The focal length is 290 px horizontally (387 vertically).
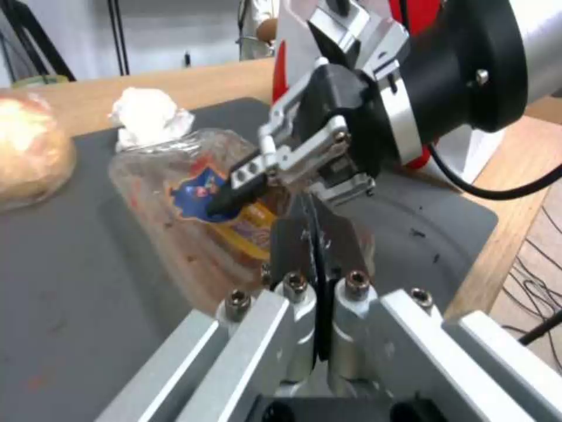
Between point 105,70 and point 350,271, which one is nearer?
point 350,271

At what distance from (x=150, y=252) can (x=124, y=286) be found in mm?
29

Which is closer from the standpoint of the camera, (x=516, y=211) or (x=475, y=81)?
(x=475, y=81)

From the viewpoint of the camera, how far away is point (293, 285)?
0.312ft

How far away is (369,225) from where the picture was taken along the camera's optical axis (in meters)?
0.236

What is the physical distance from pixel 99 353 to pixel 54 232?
0.362 feet

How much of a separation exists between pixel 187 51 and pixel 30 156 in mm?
2971

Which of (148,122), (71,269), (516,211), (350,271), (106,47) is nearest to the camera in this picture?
(350,271)

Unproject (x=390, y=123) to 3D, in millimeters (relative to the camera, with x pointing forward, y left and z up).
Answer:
(155, -60, 36)

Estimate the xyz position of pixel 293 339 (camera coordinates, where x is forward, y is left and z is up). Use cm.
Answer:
(8.8, -0.4, -3.0)

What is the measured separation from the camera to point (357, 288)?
0.090 m

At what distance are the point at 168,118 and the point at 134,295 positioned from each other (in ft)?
0.650

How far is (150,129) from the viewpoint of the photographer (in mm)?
316

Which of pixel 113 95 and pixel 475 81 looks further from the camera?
pixel 113 95

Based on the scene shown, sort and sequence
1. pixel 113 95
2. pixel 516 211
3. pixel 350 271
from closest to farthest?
pixel 350 271 < pixel 516 211 < pixel 113 95

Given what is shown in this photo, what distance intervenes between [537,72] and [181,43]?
3.120 m

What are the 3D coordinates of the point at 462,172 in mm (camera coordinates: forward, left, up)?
(285, -184, 31)

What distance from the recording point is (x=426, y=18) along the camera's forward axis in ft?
0.821

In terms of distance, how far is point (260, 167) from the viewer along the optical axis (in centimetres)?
18.7

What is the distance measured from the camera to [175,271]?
191 mm

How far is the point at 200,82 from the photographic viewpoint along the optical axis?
0.559 metres

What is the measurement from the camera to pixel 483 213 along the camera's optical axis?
9.98 inches

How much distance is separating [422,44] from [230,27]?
131.25 inches
